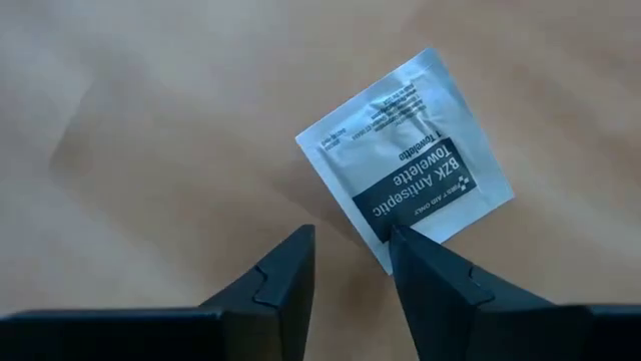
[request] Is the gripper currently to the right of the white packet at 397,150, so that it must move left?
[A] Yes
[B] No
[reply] [B]
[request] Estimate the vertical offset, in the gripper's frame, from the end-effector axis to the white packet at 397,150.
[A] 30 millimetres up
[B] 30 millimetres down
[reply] [A]
